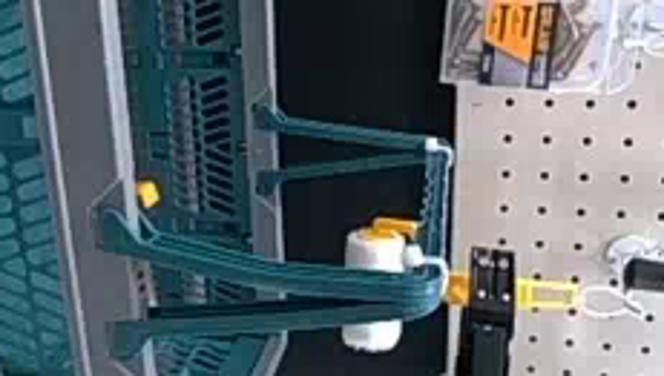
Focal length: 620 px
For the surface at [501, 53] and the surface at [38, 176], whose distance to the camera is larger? The surface at [501, 53].
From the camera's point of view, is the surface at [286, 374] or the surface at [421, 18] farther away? The surface at [286, 374].
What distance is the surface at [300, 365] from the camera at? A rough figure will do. Approximately 698 mm.
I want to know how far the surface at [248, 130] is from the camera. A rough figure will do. Approximately 404 mm.
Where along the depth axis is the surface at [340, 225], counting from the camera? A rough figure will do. Approximately 623 mm.
